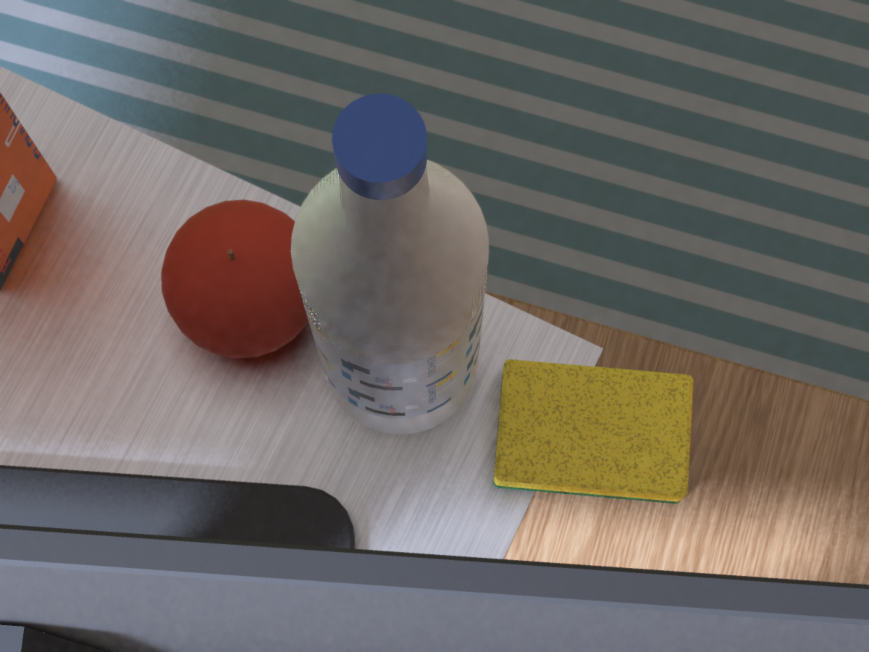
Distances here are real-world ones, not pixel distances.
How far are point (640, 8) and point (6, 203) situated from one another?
118.5 centimetres

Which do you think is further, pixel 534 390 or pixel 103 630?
pixel 534 390

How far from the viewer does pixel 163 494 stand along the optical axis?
0.787 meters

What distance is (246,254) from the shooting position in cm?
75.5

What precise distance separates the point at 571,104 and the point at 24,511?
113.9 cm

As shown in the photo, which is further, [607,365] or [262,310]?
[607,365]

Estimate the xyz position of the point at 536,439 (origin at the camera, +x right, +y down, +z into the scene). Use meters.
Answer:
(0.048, 0.053, 0.778)

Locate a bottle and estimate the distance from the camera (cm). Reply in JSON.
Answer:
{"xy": [392, 272], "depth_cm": 59.2}

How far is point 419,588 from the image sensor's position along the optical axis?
0.326 meters

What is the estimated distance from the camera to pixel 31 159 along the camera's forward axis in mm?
795

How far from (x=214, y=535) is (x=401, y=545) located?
0.291 feet

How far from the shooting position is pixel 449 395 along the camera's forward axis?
756 mm

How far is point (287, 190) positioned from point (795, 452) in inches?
42.05

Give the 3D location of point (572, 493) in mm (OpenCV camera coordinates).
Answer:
(66, 80, 793)

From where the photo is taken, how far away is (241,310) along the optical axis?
29.71 inches

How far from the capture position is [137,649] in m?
0.625

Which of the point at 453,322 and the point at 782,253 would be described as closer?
the point at 453,322

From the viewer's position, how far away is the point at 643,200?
1.791 m
